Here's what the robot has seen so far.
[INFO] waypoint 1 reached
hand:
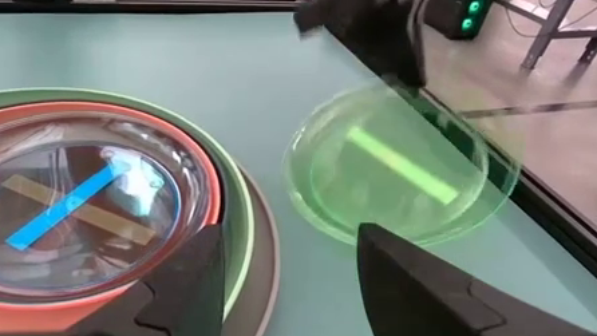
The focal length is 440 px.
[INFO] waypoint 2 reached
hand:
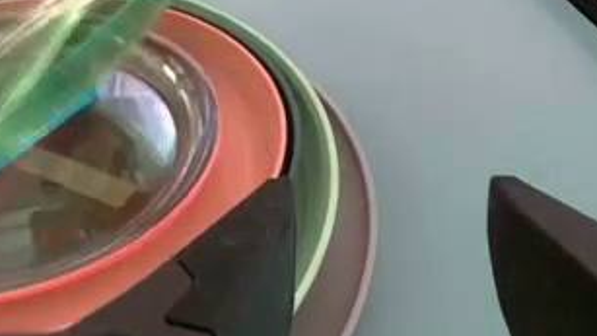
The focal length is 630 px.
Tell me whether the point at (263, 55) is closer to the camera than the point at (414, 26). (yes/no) Yes.
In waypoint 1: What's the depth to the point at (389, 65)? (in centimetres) 34.3cm.
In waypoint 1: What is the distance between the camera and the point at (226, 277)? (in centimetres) 20.0cm.
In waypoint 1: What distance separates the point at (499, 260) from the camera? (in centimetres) 30.5cm.
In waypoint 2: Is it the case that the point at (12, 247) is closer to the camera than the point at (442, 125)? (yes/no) Yes.
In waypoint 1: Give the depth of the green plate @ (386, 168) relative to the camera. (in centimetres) 35.9cm.
